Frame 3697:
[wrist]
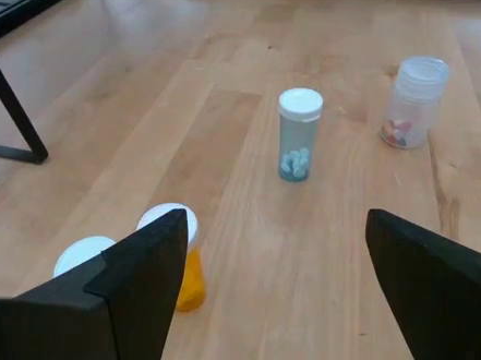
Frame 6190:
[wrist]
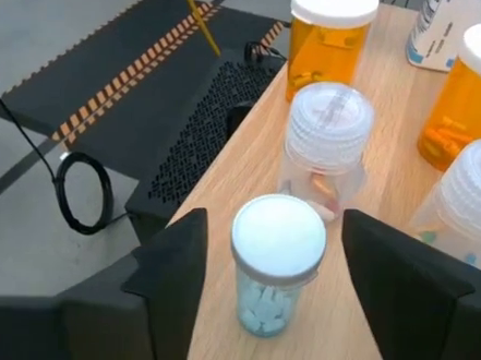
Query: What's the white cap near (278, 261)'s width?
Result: 2.6 centimeters
